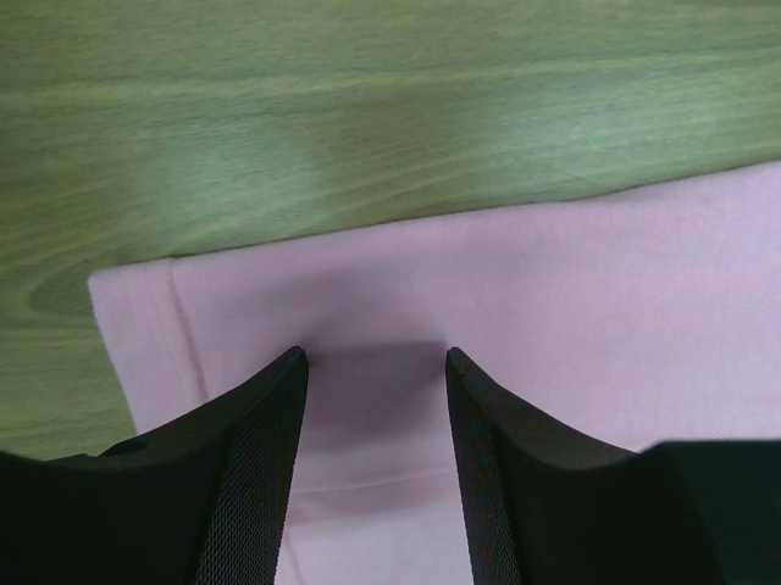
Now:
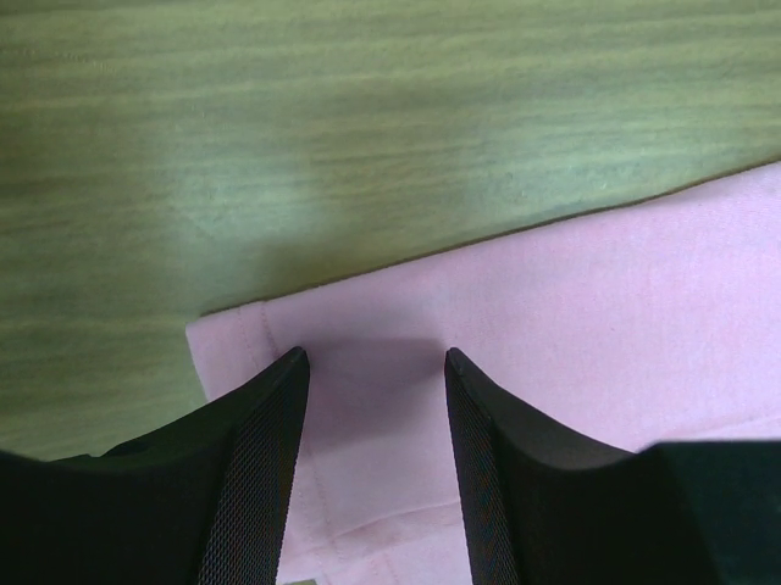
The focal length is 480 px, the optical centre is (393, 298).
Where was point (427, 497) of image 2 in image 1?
[390, 305]
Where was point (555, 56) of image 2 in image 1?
out of view
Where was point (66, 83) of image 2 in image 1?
out of view
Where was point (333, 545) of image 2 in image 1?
hidden
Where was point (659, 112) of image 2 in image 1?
out of view
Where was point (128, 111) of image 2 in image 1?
out of view
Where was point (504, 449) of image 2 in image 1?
on the gripper
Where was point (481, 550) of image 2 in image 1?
on the gripper
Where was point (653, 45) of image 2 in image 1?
out of view
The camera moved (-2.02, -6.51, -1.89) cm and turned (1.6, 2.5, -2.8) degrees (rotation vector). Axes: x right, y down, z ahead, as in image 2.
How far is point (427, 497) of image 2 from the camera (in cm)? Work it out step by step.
In image 1: (390, 305)
Lens distortion: small
Without the rotation = (390, 305) rotated by (-1.6, -2.5, 2.8) degrees = (368, 318)
Shift in y = 318 - 497 = -179 px
Pixels from centre = 318 - 298 = 20 px
Depth = (focal length * move down - pixels from centre * move ahead) / shift = (480 * (-6.51) - 20 * (-1.89)) / (-179) = (-3124.8 - (-37.8)) / (-179) = -3087 / (-179) = 17.2 cm
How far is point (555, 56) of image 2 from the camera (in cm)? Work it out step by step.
In image 1: out of view, so can't triangulate
Depth ~ 14.0 cm
